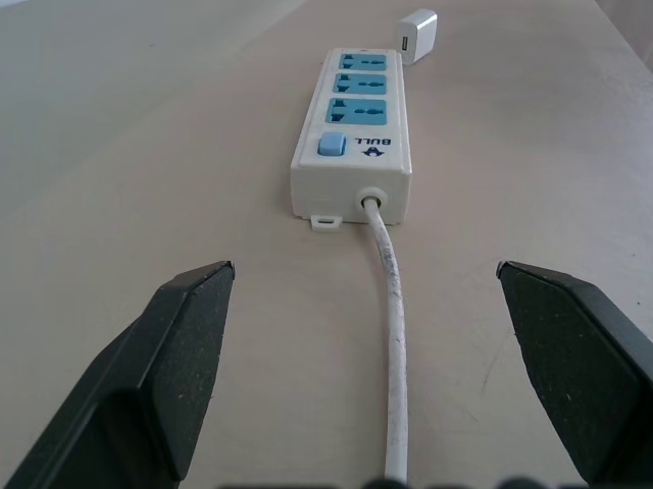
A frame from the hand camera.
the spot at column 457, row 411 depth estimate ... 13.8 cm
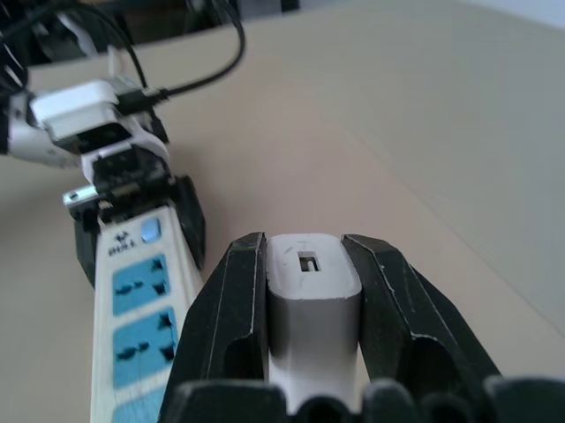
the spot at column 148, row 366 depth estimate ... 17.4 cm
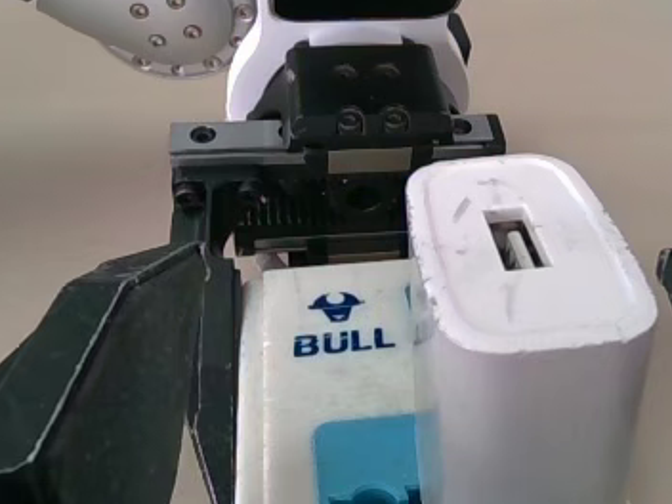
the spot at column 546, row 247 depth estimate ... 8.8 cm
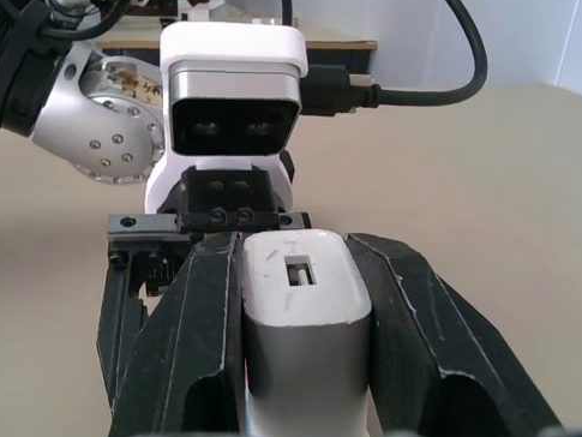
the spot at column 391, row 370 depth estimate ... 7.3 cm
